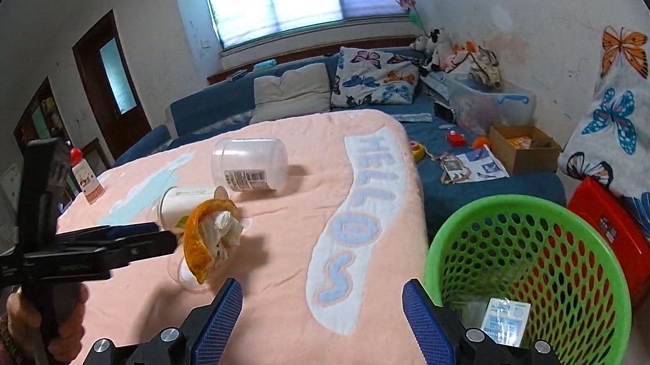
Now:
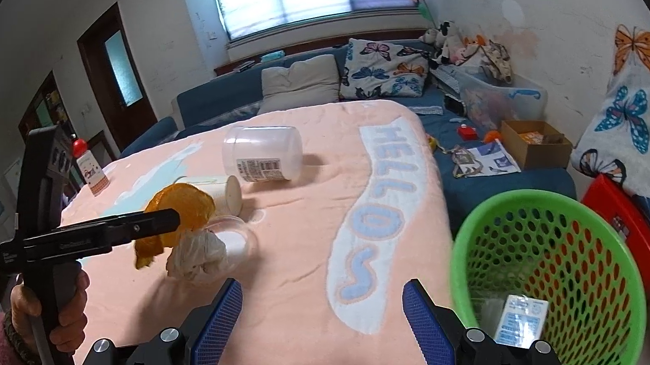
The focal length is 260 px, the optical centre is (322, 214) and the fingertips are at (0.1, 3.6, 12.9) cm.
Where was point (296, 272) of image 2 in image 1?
[278, 277]
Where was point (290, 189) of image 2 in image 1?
[276, 198]
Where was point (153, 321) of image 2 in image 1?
[151, 323]
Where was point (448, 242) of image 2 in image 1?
[424, 248]
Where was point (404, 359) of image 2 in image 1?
[377, 358]
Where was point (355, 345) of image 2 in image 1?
[331, 345]
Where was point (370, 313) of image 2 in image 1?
[346, 315]
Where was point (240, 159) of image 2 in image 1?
[227, 170]
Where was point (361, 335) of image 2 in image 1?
[337, 335]
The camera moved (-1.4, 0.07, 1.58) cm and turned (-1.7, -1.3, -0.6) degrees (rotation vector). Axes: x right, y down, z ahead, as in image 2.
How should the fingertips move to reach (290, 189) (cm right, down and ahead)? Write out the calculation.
Same point in image 1: (276, 198)
Lens distortion: small
Corrected for the turn = (276, 198) rotated by (1.7, 1.3, 0.6) degrees = (282, 190)
Disparity in x = 282 − 290 = -8 px, too small to triangulate
Depth by eye ≈ 34.7 cm
Right of the camera = (x − centre x) × depth ÷ focal length = (290 − 322) × 34.7 ÷ 260 = -4.3 cm
Down from the camera = (y − centre y) × depth ÷ focal length = (189 − 214) × 34.7 ÷ 260 = -3.3 cm
Offset = (right, down, depth) − fingertips = (-4.3, -3.3, 34.7) − (0.1, 3.6, 12.9) = (-4.4, -6.9, 21.8) cm
Between the fingers? no
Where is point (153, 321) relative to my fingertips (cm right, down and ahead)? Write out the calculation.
Same point in image 1: (151, 323)
Lens distortion: too large to triangulate
Depth by eye ≈ 21.5 cm
Right of the camera ≈ -18.0 cm
Down from the camera ≈ 11.4 cm
Offset = (right, down, depth) − fingertips = (-18.0, 11.4, 21.5) − (0.1, 3.6, 12.9) = (-18.1, 7.8, 8.6) cm
Between the fingers? no
